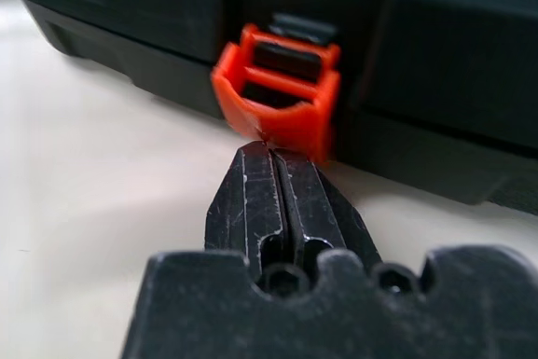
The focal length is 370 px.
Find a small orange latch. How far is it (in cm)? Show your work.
Pixel: (291, 121)
Endpoints: (213, 75), (334, 105)
Span in pixels = √((334 − 213)² + (105 − 75)²) = 125 px
True span ≈ 2.7 cm
Depth = focal length × true span / span in pixels = 370 × 2.7 / 125 = 8.0 cm
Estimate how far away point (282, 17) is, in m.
0.080
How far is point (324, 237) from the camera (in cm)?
6.0
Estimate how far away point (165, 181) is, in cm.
10.6
